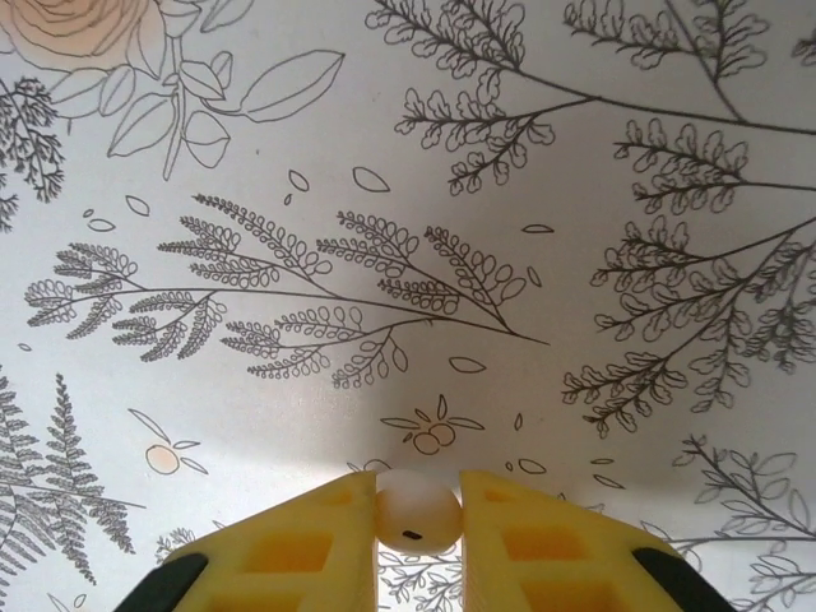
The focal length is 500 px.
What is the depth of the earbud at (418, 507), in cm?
8.6
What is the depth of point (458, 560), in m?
0.10
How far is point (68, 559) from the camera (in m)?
0.13
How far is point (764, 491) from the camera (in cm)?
8.6
